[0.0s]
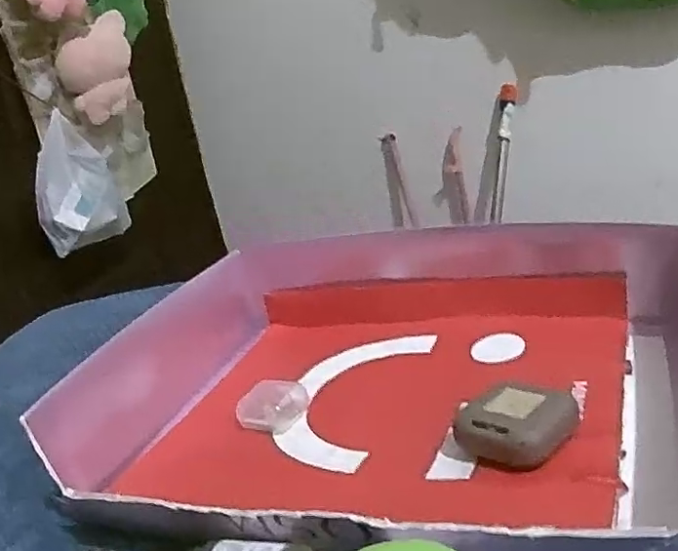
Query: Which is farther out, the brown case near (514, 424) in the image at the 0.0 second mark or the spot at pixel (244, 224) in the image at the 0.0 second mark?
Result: I'd go with the spot at pixel (244, 224) in the image at the 0.0 second mark.
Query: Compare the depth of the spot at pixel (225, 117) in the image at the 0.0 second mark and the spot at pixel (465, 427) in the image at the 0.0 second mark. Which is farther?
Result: I think the spot at pixel (225, 117) in the image at the 0.0 second mark.
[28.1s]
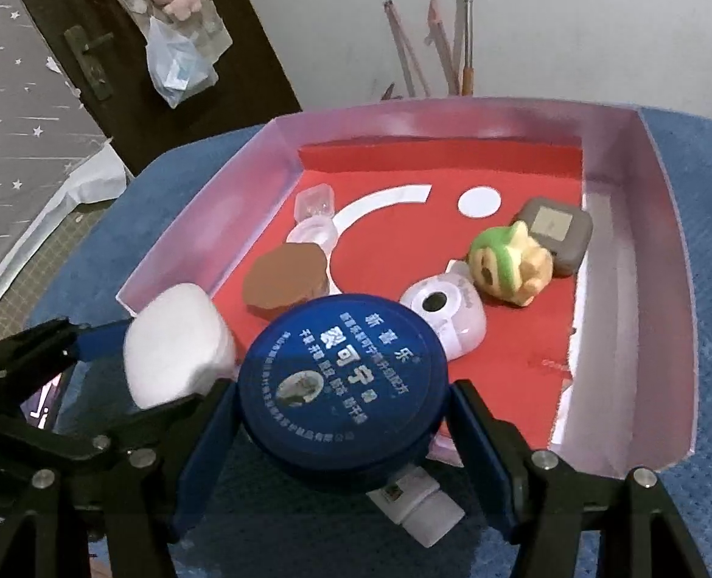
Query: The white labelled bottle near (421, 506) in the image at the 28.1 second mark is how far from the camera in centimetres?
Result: 13.3 cm, roughly.
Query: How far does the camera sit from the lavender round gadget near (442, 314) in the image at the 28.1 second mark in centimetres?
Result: It's roughly 18.2 cm from the lens.
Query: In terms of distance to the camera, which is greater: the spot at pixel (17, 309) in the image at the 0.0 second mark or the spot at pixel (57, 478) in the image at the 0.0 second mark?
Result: Looks like the spot at pixel (17, 309) in the image at the 0.0 second mark.
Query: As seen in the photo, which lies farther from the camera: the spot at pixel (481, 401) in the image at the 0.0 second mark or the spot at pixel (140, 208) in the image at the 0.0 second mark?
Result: The spot at pixel (140, 208) in the image at the 0.0 second mark, I'd say.
